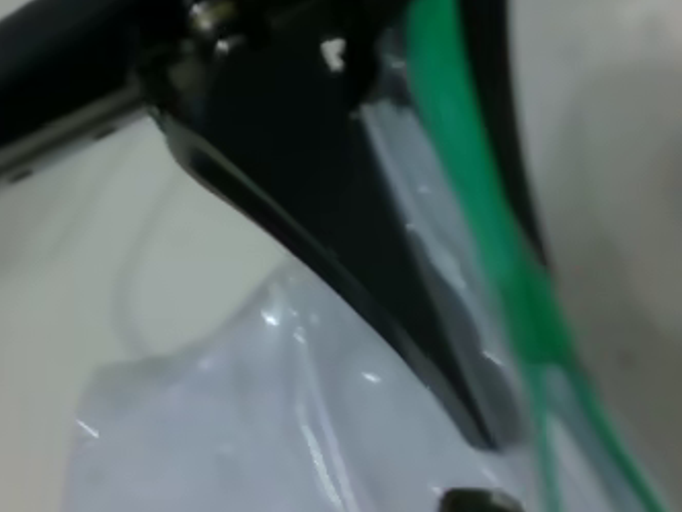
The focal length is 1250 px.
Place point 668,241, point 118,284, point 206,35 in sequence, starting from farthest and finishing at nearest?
point 118,284
point 668,241
point 206,35

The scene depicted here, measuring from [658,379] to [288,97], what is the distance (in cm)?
13.4

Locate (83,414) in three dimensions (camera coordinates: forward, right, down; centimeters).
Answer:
(36.0, -7.5, 4.6)

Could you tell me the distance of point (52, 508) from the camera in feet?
1.150

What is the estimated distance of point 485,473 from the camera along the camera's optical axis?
279 millimetres

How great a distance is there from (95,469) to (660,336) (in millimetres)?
160

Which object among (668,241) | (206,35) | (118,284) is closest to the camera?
(206,35)

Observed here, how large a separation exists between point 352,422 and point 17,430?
0.123m

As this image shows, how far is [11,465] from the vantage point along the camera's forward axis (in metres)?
0.368

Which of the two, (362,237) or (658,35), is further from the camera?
(658,35)

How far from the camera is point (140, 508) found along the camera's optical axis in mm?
331

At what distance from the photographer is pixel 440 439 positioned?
0.289 metres

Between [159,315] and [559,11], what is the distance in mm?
140

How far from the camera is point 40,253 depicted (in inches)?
15.93

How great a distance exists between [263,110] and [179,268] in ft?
0.647

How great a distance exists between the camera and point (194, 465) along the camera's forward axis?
328 mm

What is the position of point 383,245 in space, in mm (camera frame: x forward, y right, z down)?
(176, 6, -1)

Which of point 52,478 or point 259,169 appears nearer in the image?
point 259,169

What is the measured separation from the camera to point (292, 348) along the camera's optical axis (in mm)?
324

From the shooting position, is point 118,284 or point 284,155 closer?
point 284,155

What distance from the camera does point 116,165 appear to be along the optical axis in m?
0.400

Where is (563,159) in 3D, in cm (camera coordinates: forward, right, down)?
(31.2, 5.5, -2.4)
